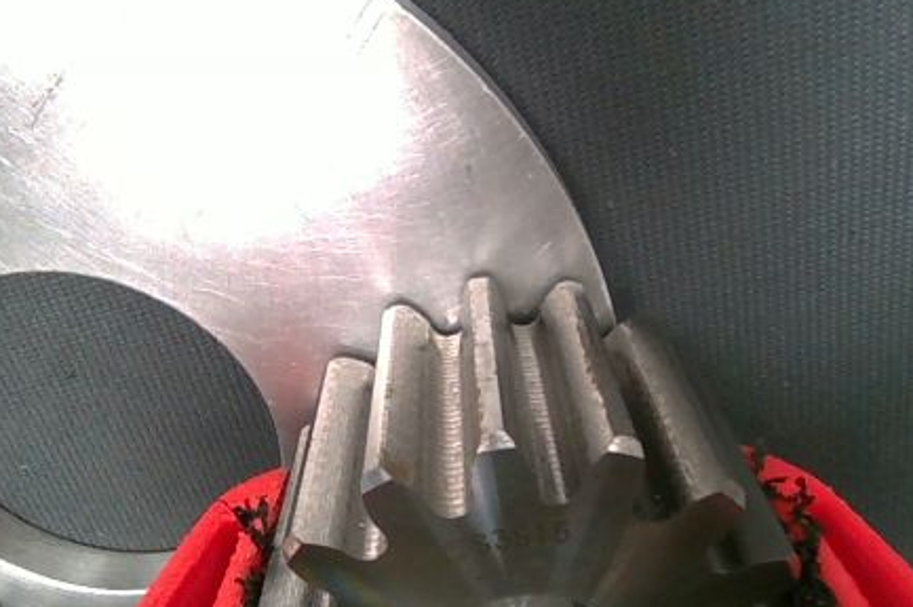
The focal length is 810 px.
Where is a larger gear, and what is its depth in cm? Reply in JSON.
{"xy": [536, 551], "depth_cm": 6.9}
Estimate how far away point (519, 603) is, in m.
0.07
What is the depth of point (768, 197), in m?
0.09
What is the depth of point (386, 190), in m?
0.09
